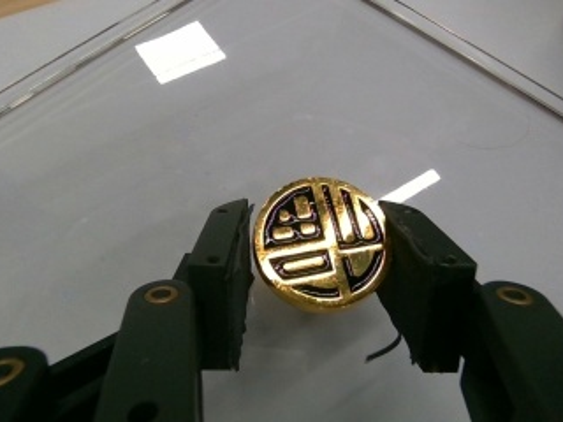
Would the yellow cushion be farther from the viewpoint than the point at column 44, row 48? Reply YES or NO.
There isn't a yellow cushion in this view.
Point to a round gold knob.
column 321, row 243
